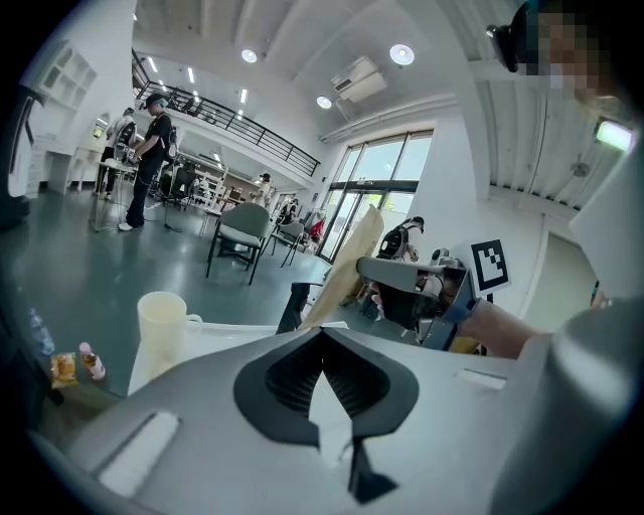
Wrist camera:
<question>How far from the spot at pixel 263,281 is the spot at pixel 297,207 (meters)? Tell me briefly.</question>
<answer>Looks like 5.34 m.</answer>
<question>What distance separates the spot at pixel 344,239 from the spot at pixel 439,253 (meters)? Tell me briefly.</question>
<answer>Roughly 4.19 m.</answer>
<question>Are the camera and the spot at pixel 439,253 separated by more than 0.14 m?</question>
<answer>yep</answer>
